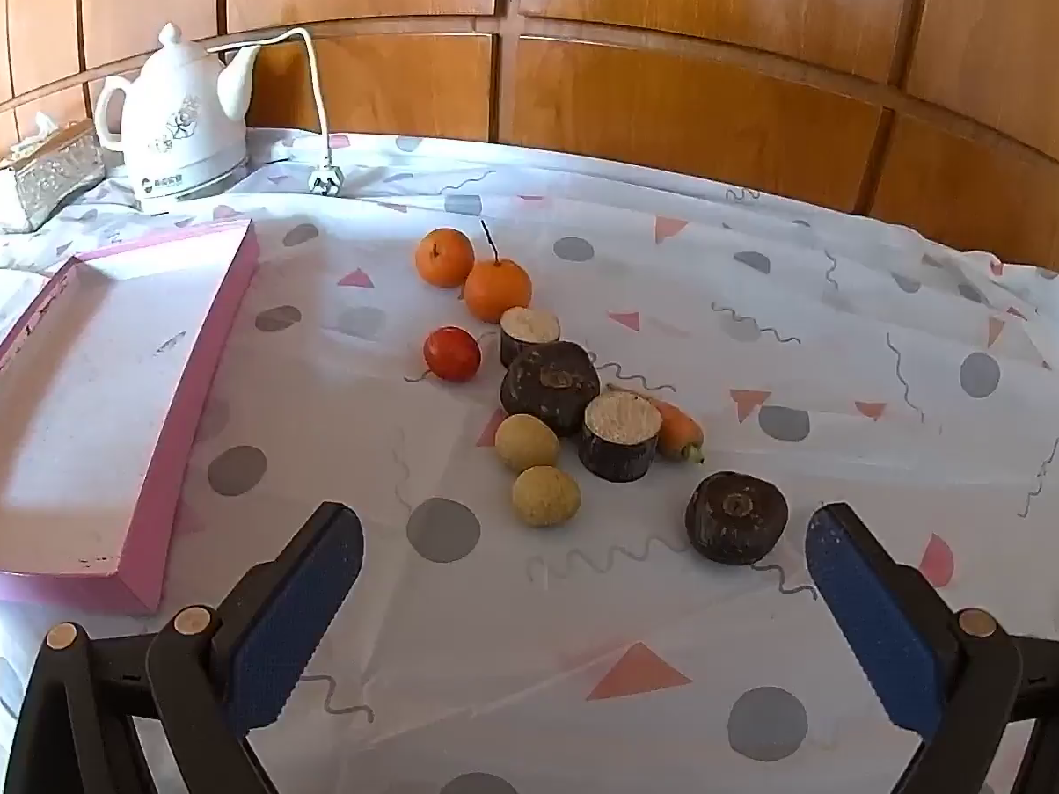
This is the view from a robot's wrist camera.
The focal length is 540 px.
From the viewpoint of the camera, is the tomato near (450, 353) to the right or left of the white kettle? Answer: right
If the robot picked up the white kettle and carried it to the carrot, would that object end up farther from the camera or closer to it than where it started? Answer: closer
Toward the carrot: must the white kettle shift left or right in the frame? Answer: right
Would you say the tomato near (450, 353) is narrower than 5 cm? (yes/no) Answer: yes
In the image, is the tomato near (450, 353) down or up with respect to the white kettle? Answer: down
vertically in the picture, does the carrot go down or up to reach the white kettle? Answer: up
